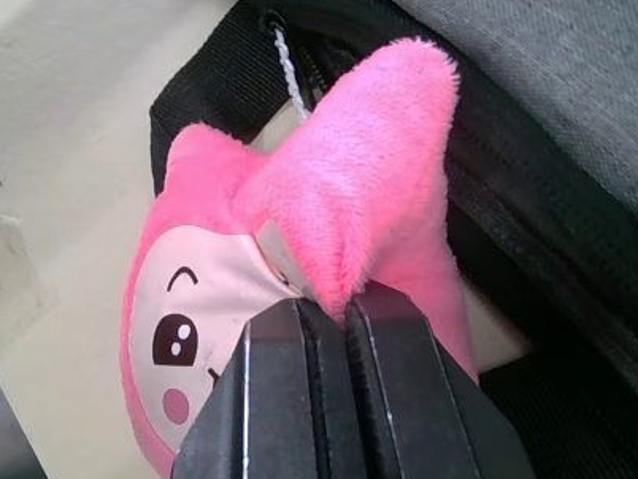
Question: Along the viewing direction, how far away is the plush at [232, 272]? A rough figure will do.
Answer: 11 cm.

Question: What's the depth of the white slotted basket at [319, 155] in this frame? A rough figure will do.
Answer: Not visible.

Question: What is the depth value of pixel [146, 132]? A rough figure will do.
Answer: 20 cm.

